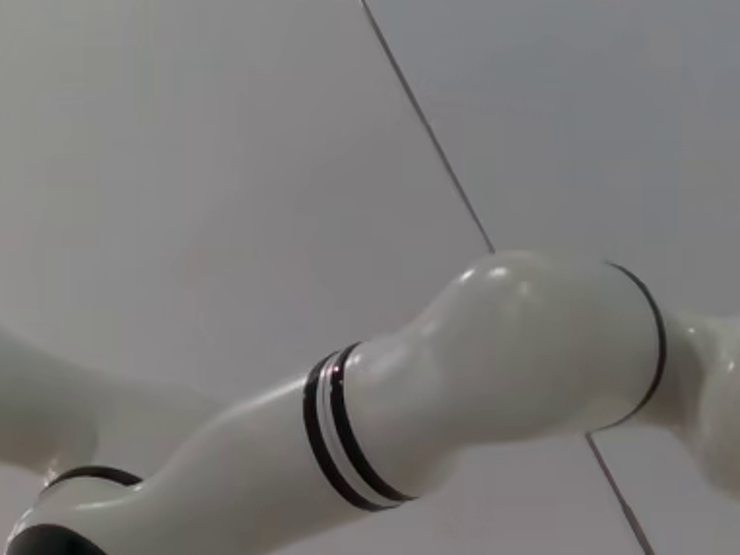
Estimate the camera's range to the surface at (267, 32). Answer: about 87.1 cm
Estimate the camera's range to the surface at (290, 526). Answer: about 44.1 cm
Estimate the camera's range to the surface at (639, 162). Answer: about 85.0 cm
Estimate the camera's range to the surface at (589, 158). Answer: about 85.1 cm
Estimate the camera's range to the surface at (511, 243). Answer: about 84.9 cm
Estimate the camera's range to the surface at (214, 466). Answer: about 44.1 cm
